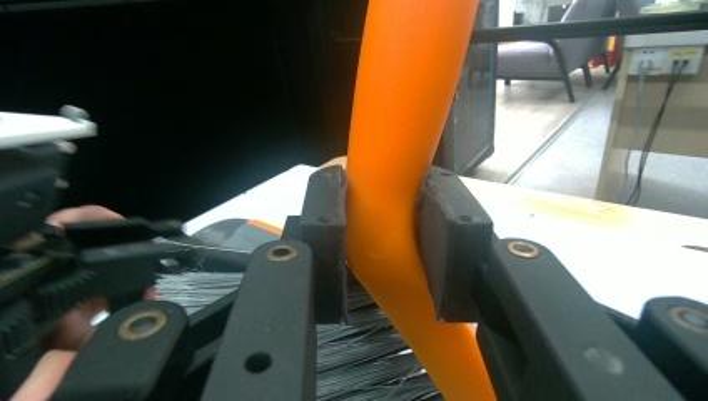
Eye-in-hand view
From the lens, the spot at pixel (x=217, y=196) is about 50.9 in away.
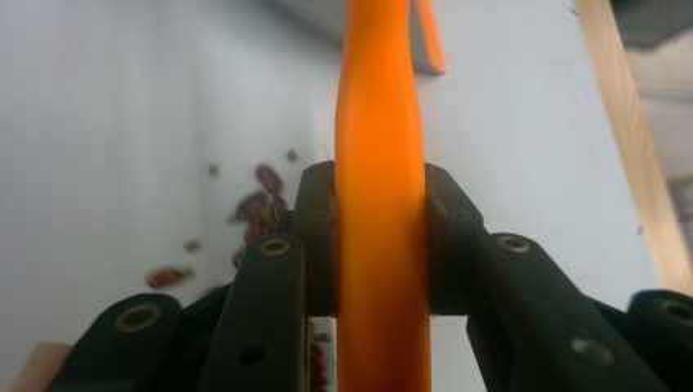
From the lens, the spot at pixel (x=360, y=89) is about 2.9 in away.
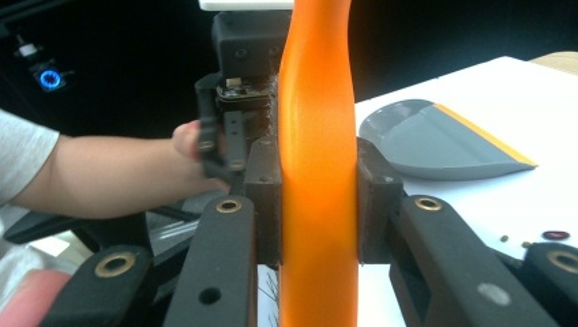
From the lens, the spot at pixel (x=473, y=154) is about 13.1 in away.
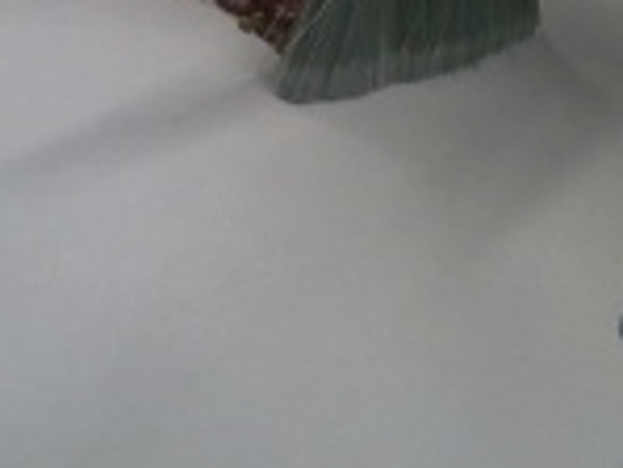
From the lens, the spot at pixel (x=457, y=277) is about 10.4 in away.
